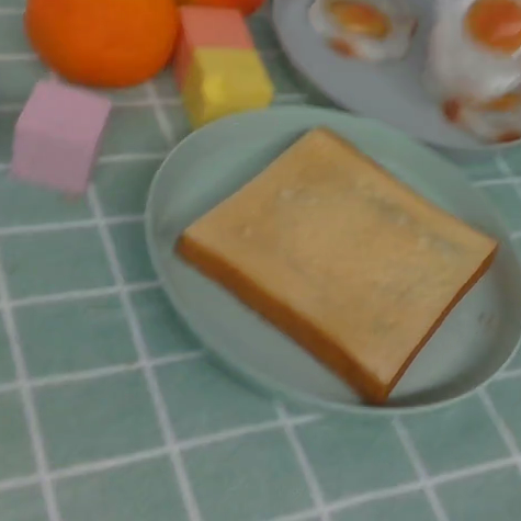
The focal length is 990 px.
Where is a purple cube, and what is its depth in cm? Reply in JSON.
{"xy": [60, 122], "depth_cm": 44.9}
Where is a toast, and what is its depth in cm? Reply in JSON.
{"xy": [333, 250], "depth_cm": 45.3}
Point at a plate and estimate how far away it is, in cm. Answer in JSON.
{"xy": [231, 149], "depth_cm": 50.8}
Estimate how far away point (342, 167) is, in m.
0.497
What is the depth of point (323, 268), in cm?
44.2
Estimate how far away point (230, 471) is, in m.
0.387
